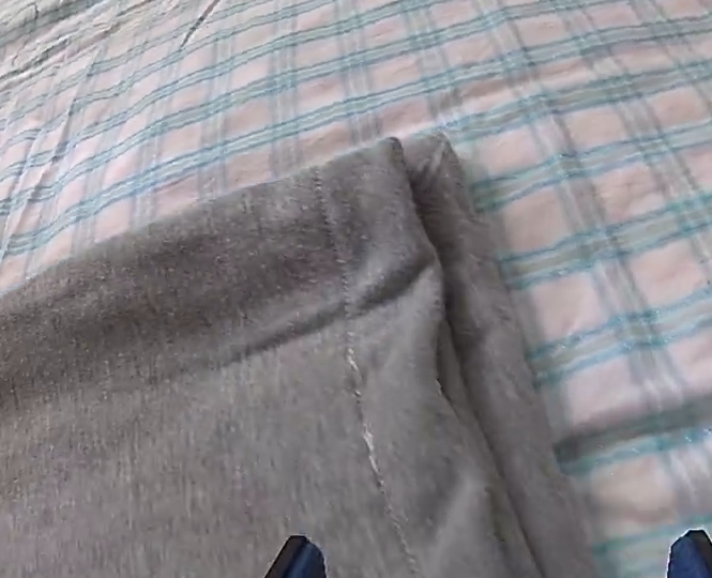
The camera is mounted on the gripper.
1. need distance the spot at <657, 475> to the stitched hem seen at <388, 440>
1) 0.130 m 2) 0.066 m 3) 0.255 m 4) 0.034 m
2
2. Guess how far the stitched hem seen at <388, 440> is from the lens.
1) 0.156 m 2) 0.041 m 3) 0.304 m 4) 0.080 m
1
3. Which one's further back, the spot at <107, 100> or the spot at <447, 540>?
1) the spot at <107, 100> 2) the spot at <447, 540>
1
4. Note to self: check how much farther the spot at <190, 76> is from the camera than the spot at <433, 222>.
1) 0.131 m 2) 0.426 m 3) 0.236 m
1
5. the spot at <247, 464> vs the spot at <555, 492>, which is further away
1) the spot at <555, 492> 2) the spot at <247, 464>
2
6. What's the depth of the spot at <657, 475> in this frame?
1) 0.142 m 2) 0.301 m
1
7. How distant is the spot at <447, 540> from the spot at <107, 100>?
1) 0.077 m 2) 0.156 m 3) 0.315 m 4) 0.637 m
3
